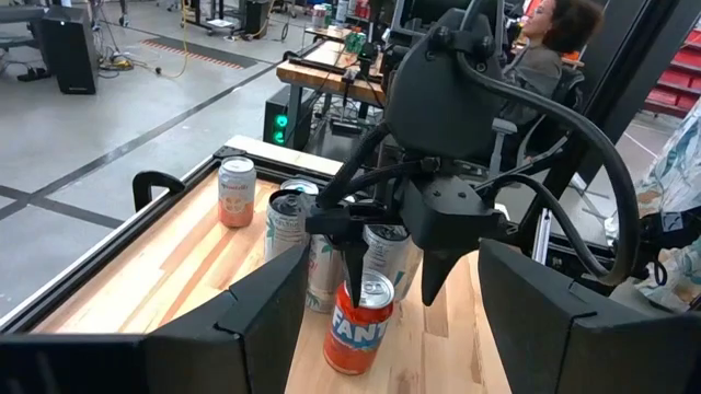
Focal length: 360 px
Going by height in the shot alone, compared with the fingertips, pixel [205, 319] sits lower.
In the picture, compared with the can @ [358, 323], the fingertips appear higher.
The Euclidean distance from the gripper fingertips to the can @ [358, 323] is 0.28 meters.
